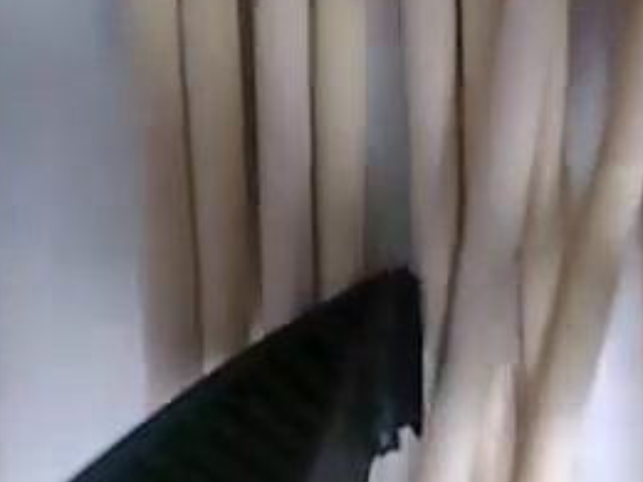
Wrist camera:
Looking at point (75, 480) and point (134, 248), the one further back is point (134, 248).
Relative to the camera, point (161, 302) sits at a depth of 12.3 centimetres.
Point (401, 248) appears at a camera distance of 12.4 centimetres.
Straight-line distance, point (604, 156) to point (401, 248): 2.5 centimetres.
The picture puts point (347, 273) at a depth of 12.3 centimetres.
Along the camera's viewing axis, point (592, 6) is 11.5 centimetres out.
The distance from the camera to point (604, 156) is 11.9 centimetres.
